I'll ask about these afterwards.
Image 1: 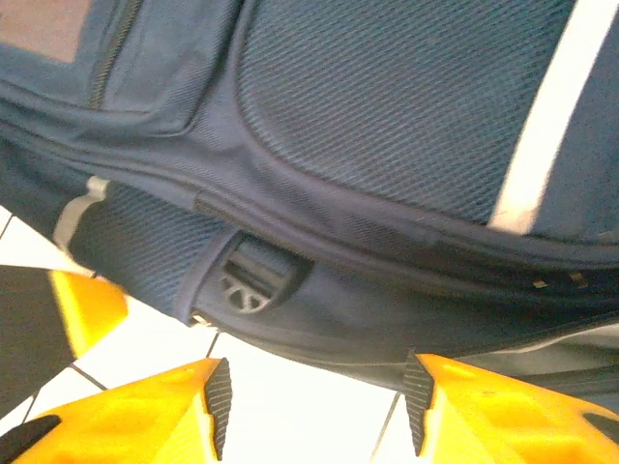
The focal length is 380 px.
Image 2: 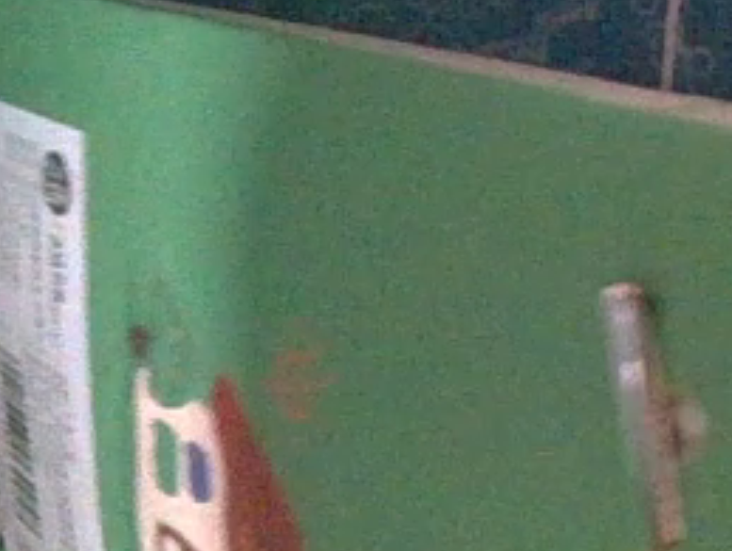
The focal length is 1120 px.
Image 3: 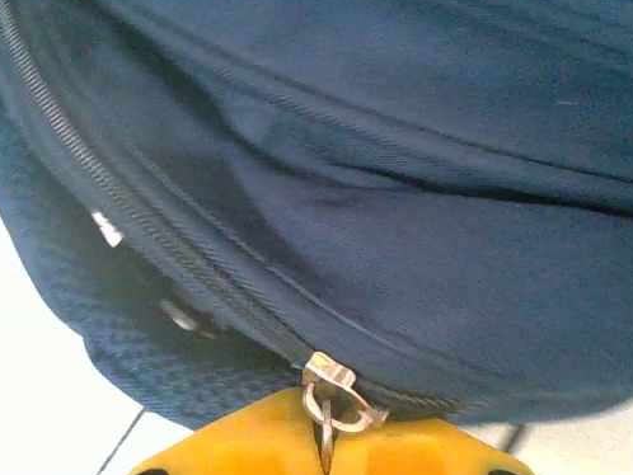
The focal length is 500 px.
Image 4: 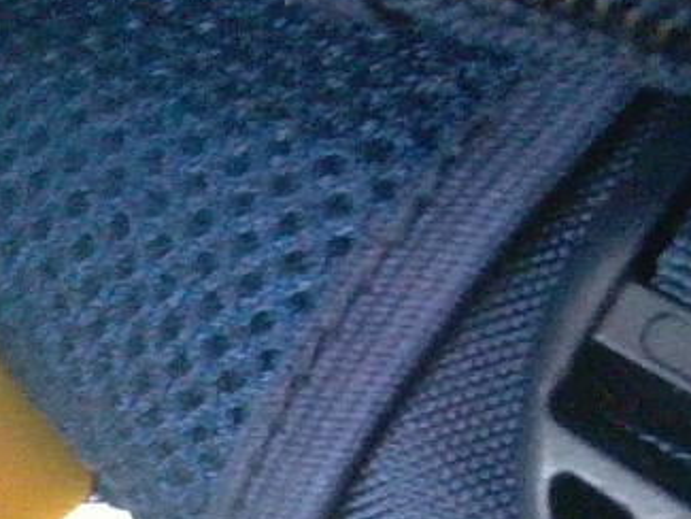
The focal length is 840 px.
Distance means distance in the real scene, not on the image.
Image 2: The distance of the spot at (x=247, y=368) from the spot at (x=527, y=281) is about 3.6 centimeters.
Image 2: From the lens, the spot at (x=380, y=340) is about 8.6 centimeters away.
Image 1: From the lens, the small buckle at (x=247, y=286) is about 15.3 centimeters away.
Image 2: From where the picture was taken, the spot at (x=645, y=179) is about 6.5 centimeters away.
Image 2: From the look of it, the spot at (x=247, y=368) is 10.1 centimeters from the camera.
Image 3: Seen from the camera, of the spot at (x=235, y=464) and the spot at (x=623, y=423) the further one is the spot at (x=623, y=423).
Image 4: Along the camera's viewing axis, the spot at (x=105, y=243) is 6.4 centimeters out.
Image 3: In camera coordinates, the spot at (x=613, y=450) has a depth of 14.5 centimeters.
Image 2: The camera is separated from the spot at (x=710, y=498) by 6.4 centimeters.
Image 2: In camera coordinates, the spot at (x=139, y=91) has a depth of 11.0 centimeters.
